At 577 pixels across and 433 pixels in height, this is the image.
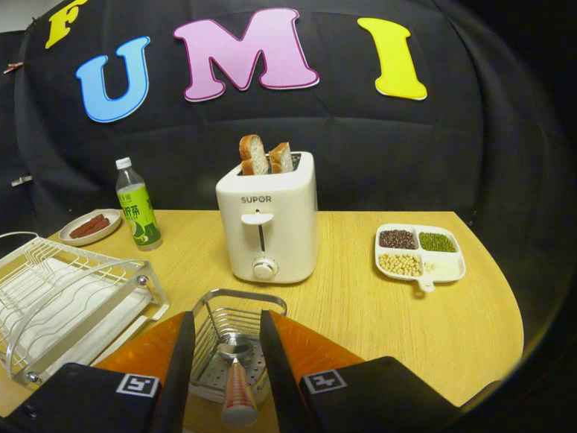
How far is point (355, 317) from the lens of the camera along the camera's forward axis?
269 mm

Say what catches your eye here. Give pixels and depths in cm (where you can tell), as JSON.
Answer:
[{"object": "green bottle", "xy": [137, 209], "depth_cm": 39.2}, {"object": "white toaster", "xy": [269, 220], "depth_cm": 26.9}, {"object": "small wire basket", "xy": [239, 299]}, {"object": "white wire dish rack", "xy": [57, 298]}, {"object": "spoon", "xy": [238, 387]}]

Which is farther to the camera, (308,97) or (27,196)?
(27,196)

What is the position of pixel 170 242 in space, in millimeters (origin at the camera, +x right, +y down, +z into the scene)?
(-246, 64, 469)

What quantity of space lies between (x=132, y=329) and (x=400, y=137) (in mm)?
703

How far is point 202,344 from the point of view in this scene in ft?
0.628

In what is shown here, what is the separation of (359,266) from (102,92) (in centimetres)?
86.7

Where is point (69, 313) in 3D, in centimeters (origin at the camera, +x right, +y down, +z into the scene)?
(-31.5, 17.4, 22.6)

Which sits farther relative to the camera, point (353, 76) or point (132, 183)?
point (353, 76)

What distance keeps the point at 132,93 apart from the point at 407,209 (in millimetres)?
870

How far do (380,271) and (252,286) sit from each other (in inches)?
7.79

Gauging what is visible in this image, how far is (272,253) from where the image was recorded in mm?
305

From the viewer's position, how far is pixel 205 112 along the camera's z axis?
1.786 ft

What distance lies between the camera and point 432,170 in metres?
0.586

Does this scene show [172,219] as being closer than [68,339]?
No

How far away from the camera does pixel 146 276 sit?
25.0 centimetres

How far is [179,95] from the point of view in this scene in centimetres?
51.8

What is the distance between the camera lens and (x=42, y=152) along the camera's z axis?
1.934ft
